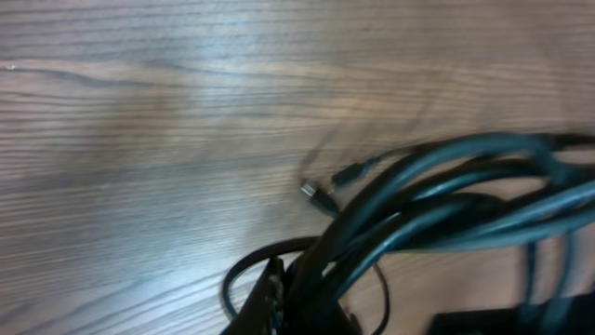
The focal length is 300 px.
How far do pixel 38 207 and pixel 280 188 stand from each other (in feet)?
0.566

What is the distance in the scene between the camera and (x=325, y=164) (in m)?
0.276

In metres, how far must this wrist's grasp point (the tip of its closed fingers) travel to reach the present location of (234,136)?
0.163

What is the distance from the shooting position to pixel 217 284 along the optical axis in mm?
266

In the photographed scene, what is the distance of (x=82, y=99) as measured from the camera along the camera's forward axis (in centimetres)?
19.7

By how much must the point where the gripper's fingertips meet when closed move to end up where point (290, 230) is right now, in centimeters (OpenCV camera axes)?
(-0.7, 2.4, 18.4)

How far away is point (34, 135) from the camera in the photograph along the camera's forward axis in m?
0.192

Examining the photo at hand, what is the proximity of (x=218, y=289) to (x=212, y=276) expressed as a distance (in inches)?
0.60

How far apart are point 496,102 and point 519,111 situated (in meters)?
0.042

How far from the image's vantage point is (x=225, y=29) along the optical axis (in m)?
0.217

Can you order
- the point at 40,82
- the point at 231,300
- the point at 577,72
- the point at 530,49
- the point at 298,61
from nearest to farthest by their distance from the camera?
the point at 40,82 → the point at 298,61 → the point at 231,300 → the point at 530,49 → the point at 577,72

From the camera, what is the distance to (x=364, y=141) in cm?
28.5

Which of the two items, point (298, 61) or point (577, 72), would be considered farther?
point (577, 72)

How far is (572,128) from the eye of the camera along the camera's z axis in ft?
1.313

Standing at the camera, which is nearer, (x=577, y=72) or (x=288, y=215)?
(x=288, y=215)

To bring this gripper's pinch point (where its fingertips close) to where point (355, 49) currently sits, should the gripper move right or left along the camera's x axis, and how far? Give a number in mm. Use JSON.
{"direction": "right", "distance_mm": 50}

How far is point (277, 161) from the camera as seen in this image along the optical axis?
25.8cm

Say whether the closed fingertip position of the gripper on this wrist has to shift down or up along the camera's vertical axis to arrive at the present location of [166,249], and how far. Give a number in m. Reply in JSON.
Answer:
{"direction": "down", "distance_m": 0.032}

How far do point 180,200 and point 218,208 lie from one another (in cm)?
3.0

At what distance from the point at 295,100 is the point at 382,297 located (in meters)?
0.248

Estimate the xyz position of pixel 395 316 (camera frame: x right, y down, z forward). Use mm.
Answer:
(117, 180, 364)

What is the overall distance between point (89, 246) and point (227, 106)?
0.475 feet

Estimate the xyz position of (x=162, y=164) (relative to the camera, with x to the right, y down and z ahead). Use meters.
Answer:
(-0.102, -0.003, 0.225)

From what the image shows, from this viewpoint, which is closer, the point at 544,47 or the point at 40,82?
the point at 40,82

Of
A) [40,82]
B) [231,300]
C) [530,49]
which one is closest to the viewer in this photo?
[40,82]

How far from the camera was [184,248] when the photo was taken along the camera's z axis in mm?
247

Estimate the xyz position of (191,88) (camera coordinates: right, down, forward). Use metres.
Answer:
(-0.078, -0.058, 0.219)
